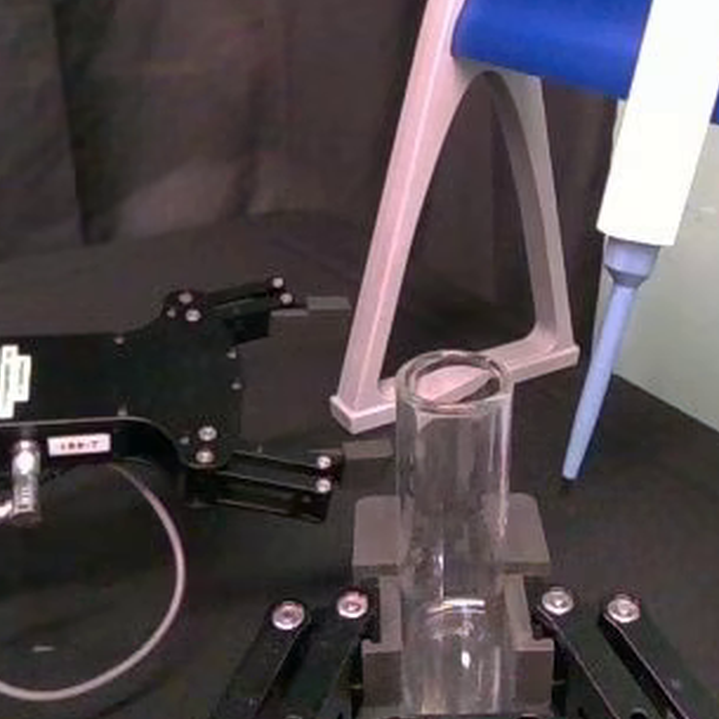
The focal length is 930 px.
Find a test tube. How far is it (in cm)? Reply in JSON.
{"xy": [475, 444], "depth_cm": 13.3}
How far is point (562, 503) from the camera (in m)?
0.46
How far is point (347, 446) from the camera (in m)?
0.34
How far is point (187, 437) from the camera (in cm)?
32.5
